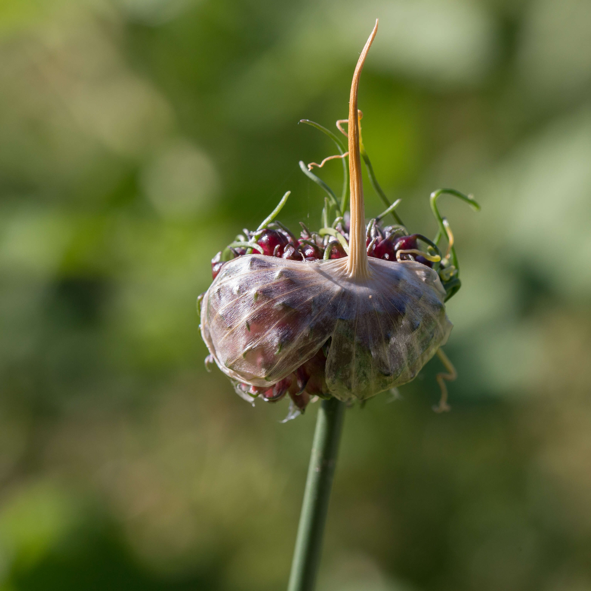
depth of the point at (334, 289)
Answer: 9.6 centimetres
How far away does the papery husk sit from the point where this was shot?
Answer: 9.6 centimetres
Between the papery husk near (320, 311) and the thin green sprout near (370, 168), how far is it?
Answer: 2.0 centimetres
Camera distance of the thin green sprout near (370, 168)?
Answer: 10.6 centimetres
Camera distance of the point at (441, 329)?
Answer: 10.1 centimetres
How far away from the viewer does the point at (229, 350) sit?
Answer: 10.1 centimetres
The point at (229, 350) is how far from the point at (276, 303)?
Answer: 0.8 centimetres
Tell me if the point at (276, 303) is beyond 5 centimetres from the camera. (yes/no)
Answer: yes
